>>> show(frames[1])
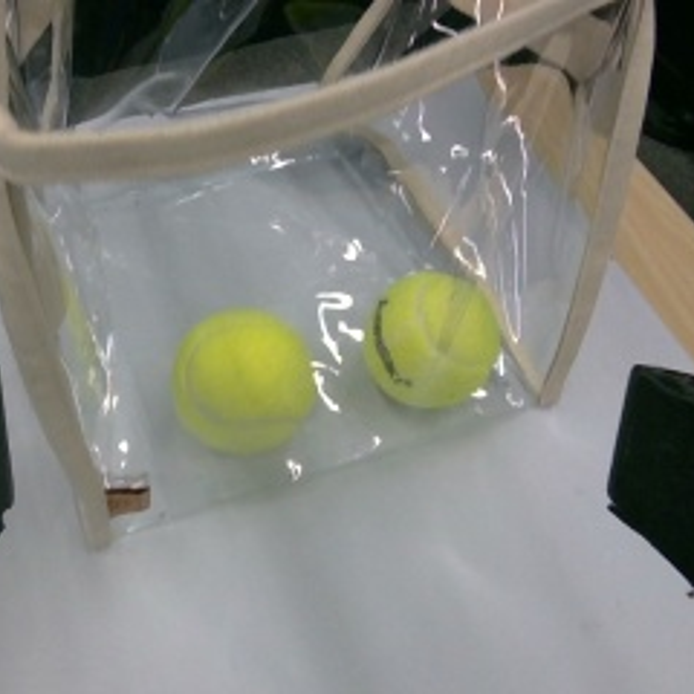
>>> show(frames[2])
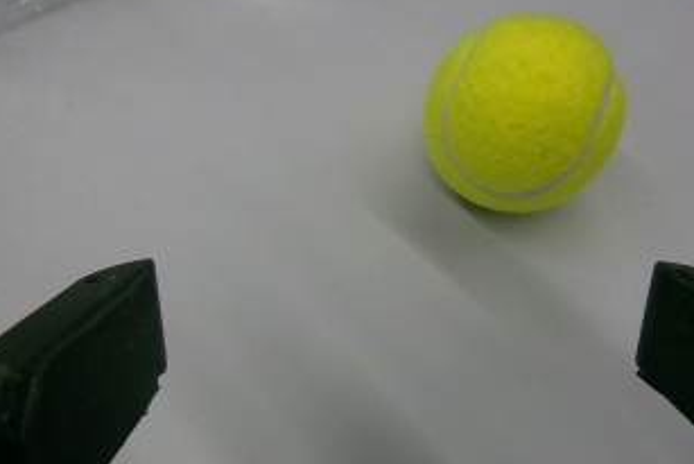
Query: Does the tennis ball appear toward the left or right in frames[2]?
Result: right
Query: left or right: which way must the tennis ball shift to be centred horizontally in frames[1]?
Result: right
